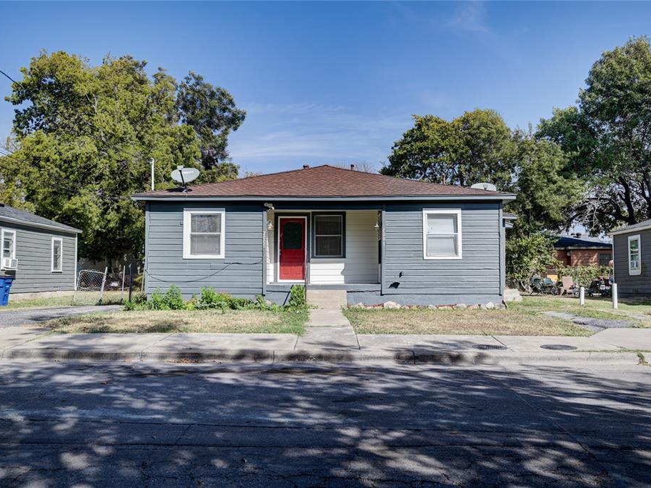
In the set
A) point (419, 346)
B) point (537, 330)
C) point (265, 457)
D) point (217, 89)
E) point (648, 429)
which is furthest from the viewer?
point (217, 89)

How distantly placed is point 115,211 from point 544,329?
78.2 feet

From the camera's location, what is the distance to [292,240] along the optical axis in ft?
52.3

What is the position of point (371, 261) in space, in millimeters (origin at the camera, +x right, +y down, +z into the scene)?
(1428, 527, 15909)

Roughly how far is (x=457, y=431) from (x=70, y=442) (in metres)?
3.12

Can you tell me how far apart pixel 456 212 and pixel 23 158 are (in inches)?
905

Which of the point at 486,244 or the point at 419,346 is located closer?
the point at 419,346

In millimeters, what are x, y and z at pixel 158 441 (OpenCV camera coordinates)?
(-1302, 1548, 4044)

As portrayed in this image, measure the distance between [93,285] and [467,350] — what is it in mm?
24217

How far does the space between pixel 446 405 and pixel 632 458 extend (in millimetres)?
1747

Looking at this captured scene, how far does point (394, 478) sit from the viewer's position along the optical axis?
3.37 metres

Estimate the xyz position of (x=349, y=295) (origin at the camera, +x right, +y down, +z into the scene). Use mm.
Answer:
(680, 1438, 14462)

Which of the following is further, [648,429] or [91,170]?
[91,170]

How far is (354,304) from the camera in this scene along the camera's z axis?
47.2ft

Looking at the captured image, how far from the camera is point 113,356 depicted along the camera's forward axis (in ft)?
25.5

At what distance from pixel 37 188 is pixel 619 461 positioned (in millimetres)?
28833

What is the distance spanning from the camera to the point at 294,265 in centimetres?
1590

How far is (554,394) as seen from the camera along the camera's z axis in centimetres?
568

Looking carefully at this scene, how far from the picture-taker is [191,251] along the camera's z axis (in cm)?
1465

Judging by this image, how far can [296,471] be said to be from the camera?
3.47 m

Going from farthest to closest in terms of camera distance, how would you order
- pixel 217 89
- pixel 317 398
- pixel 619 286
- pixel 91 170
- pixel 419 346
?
pixel 217 89, pixel 91 170, pixel 619 286, pixel 419 346, pixel 317 398

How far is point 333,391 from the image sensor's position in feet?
18.9
